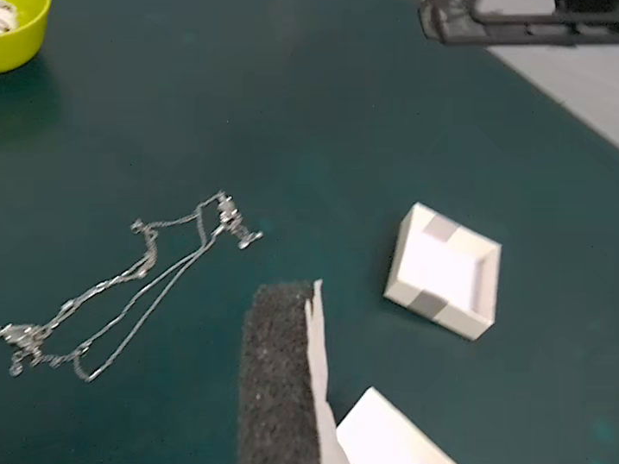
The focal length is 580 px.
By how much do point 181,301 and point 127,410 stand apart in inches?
3.14

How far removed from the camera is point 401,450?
0.35 m

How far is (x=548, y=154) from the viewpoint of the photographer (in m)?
0.60

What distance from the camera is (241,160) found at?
489mm

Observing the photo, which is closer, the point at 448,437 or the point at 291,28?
the point at 448,437

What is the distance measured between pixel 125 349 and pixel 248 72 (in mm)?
296

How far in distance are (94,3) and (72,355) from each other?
35.6 centimetres

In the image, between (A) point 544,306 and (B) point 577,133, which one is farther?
(B) point 577,133

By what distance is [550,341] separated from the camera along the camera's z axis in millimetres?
449

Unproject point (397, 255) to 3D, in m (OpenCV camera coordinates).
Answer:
(0.067, 0.018, 0.446)

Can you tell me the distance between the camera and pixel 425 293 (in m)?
0.41

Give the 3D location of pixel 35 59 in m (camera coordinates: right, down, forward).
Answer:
(-0.234, -0.137, 0.503)

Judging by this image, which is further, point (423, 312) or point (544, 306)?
point (544, 306)

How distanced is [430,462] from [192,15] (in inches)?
17.97

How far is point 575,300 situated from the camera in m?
0.48

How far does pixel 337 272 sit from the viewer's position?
44.1 centimetres

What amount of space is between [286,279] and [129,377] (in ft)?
0.42

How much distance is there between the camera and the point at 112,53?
0.53 meters

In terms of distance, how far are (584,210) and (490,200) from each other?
99mm

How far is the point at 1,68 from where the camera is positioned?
0.47 metres

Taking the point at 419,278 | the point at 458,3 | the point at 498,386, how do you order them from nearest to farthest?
the point at 458,3 → the point at 498,386 → the point at 419,278

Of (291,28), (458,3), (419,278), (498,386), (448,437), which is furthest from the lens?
(291,28)

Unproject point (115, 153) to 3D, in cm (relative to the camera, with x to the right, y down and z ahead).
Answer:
(-15.3, -5.6, 46.0)
